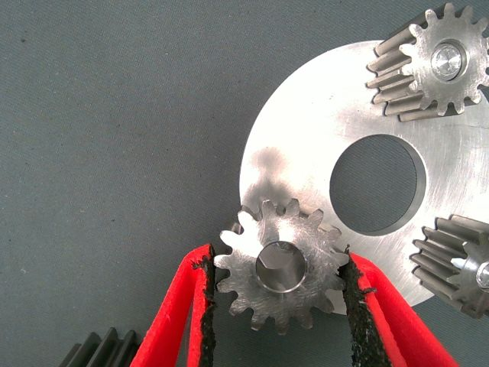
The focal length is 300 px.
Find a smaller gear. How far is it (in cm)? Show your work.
Pixel: (282, 264)
Edge pixels: (270, 316), (293, 199)
Size in pixels = sqrt((293 - 270)^2 + (316 - 199)^2) = 119 px
Actual size: about 3.6 cm
Distance = focal length * actual size / size in pixels = 300 * 3.6 / 119 = 9.1 cm
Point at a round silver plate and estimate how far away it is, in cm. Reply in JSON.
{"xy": [306, 153], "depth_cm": 14.3}
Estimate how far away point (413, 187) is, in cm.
15.8
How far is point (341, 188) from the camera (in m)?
0.15
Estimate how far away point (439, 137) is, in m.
0.15
